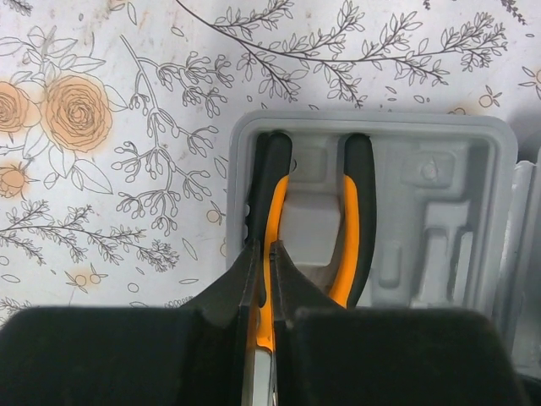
Seen from the camera, the point at x=337, y=169 lies at a depth of 15.6 cm.
From the look of it, the point at x=519, y=247 is 15.6 cm from the camera.
The point at x=375, y=95 sits 15.7 cm from the camera.
Looking through the camera, the point at x=247, y=230 is about 15.2 cm away.
The range from the camera to the point at x=499, y=134 is 13.7 cm.
The actual distance between the point at x=499, y=134 and the point at x=527, y=247 is close to 5.9 cm.
A straight line from the point at x=337, y=169 to the point at x=335, y=192 would be 1.1 cm long.
Seen from the camera, the point at x=335, y=192 lies at a depth of 15.8 cm.
